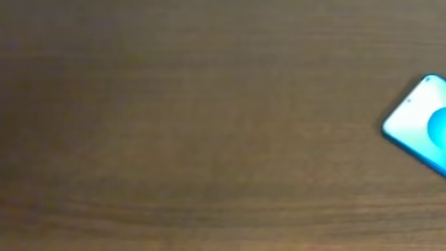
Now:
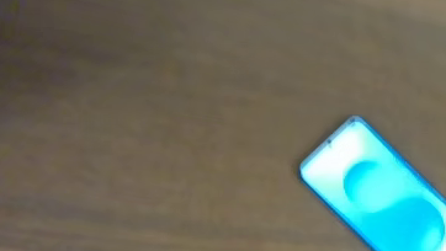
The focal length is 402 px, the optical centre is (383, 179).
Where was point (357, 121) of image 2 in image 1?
[432, 77]
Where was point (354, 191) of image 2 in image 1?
[438, 136]
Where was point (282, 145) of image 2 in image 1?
[362, 110]
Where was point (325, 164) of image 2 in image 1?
[405, 117]
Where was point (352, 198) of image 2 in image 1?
[438, 143]
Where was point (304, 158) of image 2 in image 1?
[386, 117]
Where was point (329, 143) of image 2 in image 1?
[408, 100]
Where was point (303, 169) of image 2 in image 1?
[385, 125]
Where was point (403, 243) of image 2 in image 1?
out of view
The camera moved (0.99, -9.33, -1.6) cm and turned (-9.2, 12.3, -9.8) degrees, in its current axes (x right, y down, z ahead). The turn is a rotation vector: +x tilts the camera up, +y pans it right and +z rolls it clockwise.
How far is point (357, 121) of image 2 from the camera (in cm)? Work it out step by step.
Same point in image 1: (432, 77)
Lens distortion: small
Without the rotation = (432, 77) rotated by (9.2, -12.3, 9.8) degrees = (369, 9)
Disparity in y = 9 - 121 = -112 px
Pixels from centre = 9 - 179 = -170 px
Depth = (focal length · move down - pixels from centre · move ahead) / disparity = (402 · (-9.33) - (-170) · (-1.6)) / (-112) = (-3750.66 - 272) / (-112) = -4022.66 / (-112) = 35.9 cm
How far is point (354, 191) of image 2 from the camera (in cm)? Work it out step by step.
Same point in image 1: (438, 136)
Lens distortion: small
Without the rotation = (438, 136) rotated by (9.2, -12.3, 9.8) degrees = (364, 73)
Disparity in y = 73 - 191 = -118 px
Pixels from centre = 73 - 179 = -106 px
Depth = (focal length · move down - pixels from centre · move ahead) / disparity = (402 · (-9.33) - (-106) · (-1.6)) / (-118) = (-3750.66 - 169.6) / (-118) = -3920.26 / (-118) = 33.2 cm
